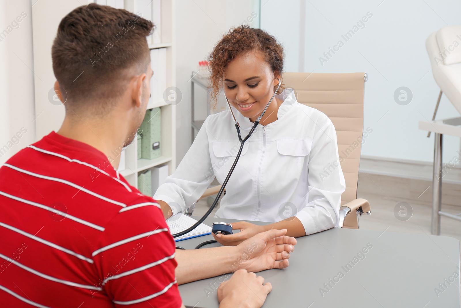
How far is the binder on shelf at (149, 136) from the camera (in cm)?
250.4
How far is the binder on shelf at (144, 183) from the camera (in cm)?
252.0
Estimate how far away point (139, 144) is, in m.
2.51
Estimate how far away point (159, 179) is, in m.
2.57
